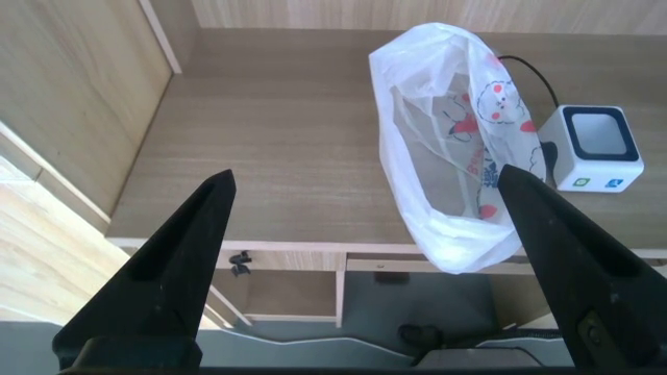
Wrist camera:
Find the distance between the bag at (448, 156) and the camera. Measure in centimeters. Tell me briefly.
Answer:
From where the picture was taken, the bag at (448, 156) is about 52.7 cm away.
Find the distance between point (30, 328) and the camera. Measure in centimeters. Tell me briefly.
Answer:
From where the picture was taken, point (30, 328) is about 111.6 cm away.
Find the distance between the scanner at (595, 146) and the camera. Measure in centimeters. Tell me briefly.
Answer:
From where the picture was taken, the scanner at (595, 146) is about 47.0 cm away.
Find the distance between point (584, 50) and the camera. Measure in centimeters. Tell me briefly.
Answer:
From where the picture was taken, point (584, 50) is about 68.3 cm away.
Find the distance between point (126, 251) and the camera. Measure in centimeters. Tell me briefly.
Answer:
From where the picture was taken, point (126, 251) is about 52.1 cm away.
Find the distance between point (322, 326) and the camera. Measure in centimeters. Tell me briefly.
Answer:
From where the picture was taken, point (322, 326) is about 108.7 cm away.
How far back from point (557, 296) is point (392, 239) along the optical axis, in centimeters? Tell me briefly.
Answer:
The range offset of point (392, 239) beyond point (557, 296) is 35.9 cm.
